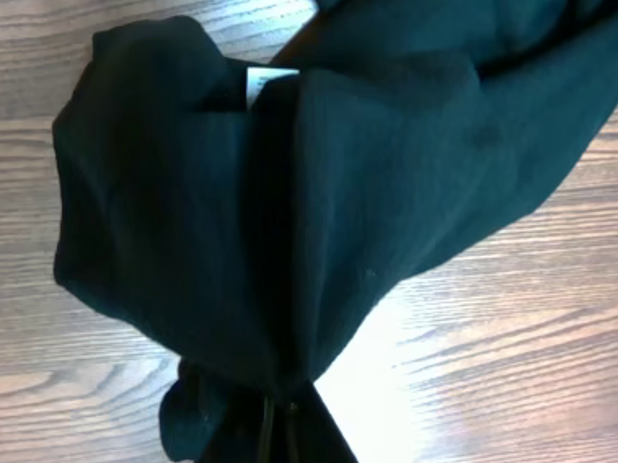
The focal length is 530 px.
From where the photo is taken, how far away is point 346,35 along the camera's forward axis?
0.27m

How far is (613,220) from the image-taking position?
0.36 meters

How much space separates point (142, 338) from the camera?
33.5cm

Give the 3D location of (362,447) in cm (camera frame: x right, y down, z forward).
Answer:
(3.9, 15.9, 40.0)

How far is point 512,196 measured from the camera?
1.052ft

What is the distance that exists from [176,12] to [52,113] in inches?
3.38

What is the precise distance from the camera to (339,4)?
0.896ft

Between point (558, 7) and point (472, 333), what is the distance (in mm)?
212

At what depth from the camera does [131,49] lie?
25.7 cm

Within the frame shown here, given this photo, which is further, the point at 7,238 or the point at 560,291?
the point at 560,291

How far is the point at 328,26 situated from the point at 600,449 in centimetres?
39.2

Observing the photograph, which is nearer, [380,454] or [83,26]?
[83,26]

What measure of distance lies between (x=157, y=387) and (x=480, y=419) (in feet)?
0.78

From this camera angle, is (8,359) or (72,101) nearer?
(72,101)

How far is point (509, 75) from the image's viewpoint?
288 millimetres

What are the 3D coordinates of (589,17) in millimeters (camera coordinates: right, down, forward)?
(154, -118, 293)

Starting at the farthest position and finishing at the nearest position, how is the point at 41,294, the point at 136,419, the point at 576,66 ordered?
the point at 136,419
the point at 41,294
the point at 576,66

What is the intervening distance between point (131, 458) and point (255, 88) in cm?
27.2

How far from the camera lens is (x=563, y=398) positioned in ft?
1.35

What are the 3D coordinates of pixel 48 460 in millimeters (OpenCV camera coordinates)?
(-180, 158, 360)

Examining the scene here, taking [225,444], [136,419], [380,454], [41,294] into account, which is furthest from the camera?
[380,454]

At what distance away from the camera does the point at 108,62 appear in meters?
0.26

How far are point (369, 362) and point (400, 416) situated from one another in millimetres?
56
